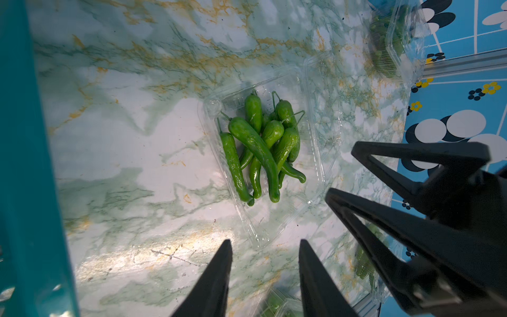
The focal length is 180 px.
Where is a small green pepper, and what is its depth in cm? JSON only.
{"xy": [243, 132], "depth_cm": 20.1}
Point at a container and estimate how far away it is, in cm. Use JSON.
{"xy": [303, 85], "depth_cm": 29.7}
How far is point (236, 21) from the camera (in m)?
0.218
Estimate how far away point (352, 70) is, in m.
0.379
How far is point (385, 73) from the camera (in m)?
0.436
